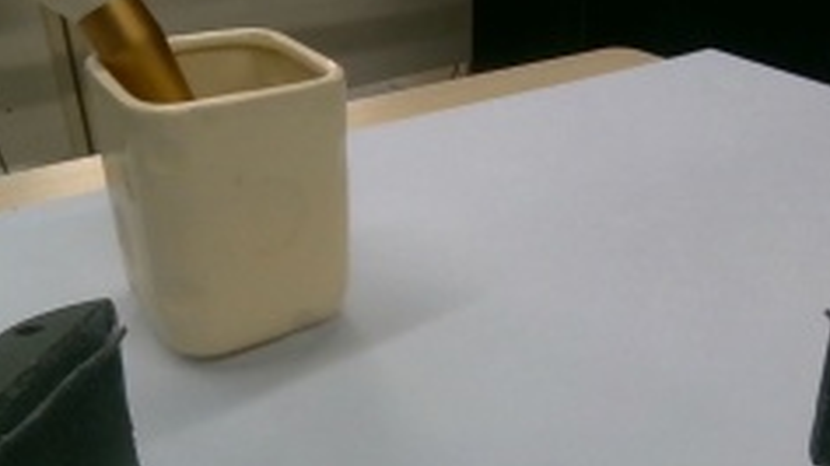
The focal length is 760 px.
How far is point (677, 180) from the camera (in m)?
0.46
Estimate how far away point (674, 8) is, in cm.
137.5
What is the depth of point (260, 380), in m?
0.30
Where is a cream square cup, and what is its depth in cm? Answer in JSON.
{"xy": [222, 166], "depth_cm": 26.3}
